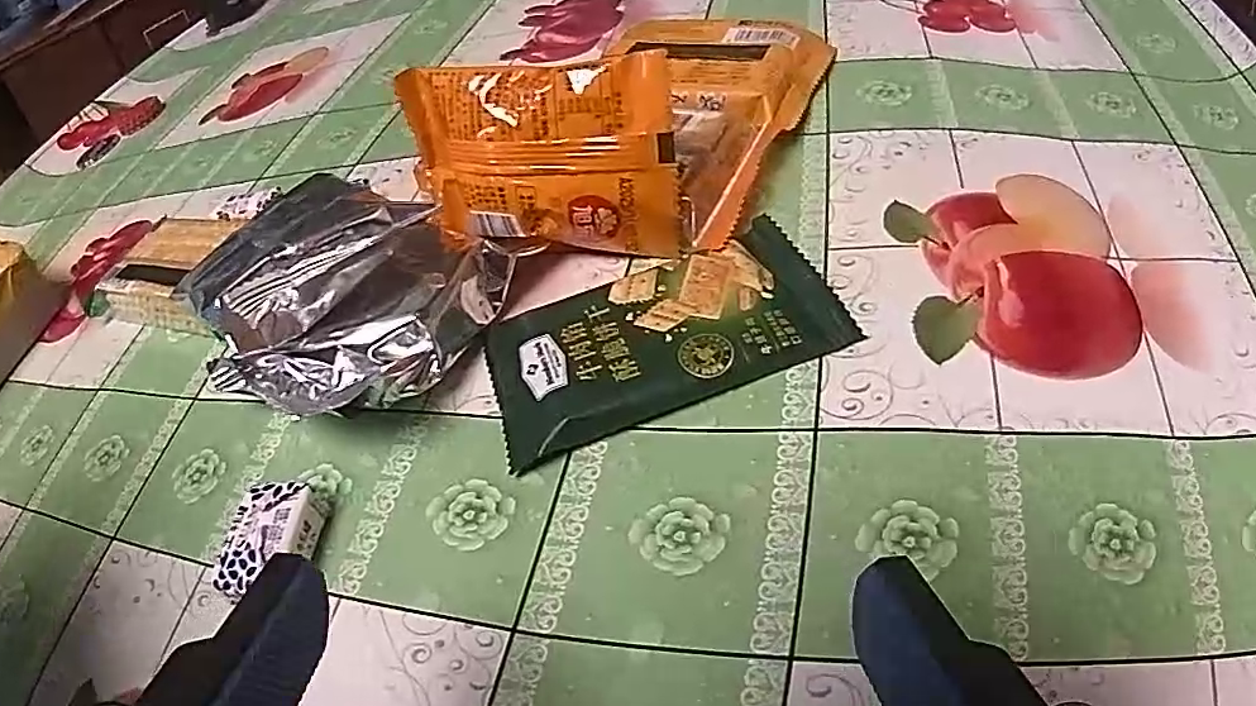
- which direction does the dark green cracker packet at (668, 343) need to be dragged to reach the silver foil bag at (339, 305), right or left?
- Left
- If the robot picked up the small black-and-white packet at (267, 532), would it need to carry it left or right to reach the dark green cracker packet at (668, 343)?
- Right
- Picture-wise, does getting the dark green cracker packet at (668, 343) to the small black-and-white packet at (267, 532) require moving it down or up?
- Down
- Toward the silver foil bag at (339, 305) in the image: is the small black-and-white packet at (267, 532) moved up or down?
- Up
